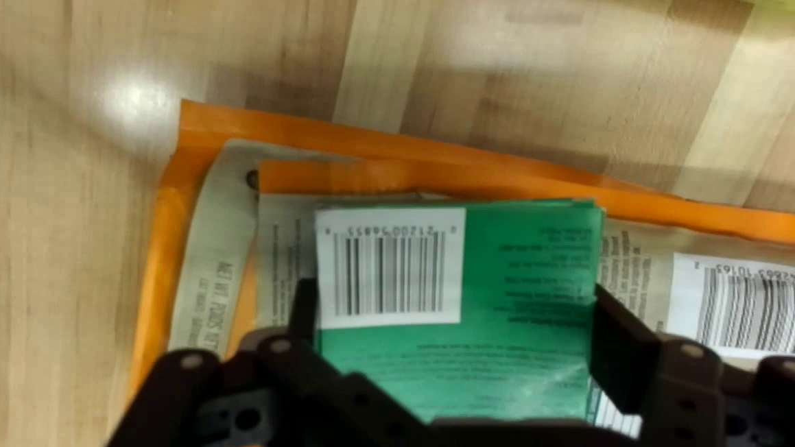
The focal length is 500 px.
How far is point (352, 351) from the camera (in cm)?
15.2
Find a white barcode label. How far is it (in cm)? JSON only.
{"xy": [387, 249], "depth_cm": 14.6}
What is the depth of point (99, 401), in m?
0.252
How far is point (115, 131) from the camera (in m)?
0.211
